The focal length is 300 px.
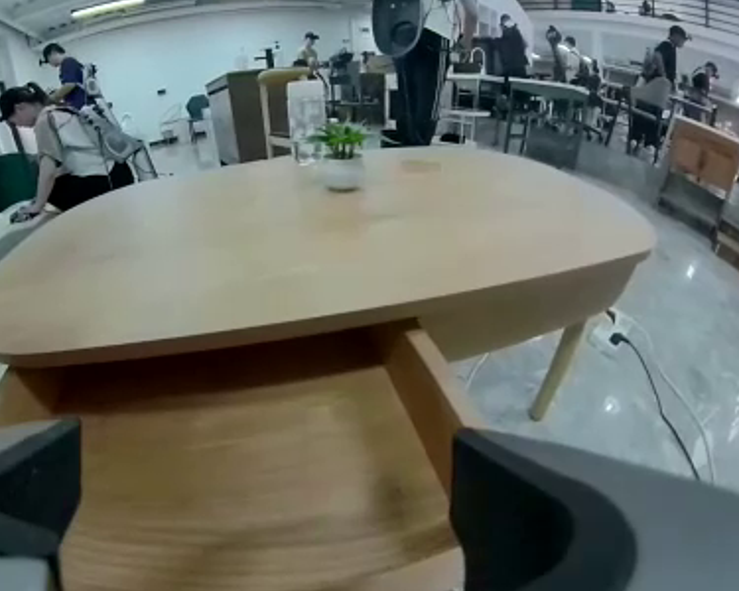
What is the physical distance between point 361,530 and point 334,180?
1.203 ft

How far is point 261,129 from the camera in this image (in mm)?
1586

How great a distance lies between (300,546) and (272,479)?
51 millimetres

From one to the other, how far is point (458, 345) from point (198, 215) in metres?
0.324

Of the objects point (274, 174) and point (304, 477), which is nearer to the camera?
point (304, 477)

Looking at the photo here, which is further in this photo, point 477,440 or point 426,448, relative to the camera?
point 426,448

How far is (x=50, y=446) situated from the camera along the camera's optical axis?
5.7 cm

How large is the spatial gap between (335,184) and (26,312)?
1.241ft

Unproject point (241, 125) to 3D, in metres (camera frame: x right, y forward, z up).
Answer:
(-0.705, 1.505, 1.038)

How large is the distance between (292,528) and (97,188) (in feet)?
5.679

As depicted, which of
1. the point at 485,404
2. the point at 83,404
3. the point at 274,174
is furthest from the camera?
the point at 485,404

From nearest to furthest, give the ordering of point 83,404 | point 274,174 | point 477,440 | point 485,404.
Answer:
point 477,440 → point 83,404 → point 274,174 → point 485,404

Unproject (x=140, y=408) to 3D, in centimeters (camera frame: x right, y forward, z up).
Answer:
(-19.5, 20.2, -10.7)

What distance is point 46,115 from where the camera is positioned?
2.330 ft

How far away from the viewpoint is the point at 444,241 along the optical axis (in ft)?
0.937

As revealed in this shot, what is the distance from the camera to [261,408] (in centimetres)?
23.2

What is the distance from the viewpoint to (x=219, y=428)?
210 millimetres

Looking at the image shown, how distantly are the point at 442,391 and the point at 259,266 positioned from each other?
163 mm

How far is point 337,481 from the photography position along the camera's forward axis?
198 mm

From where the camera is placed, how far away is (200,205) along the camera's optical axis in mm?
341

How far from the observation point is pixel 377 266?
241mm

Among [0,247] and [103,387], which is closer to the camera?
[103,387]

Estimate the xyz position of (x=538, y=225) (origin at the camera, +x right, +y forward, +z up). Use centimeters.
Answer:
(19.7, 34.0, 7.6)
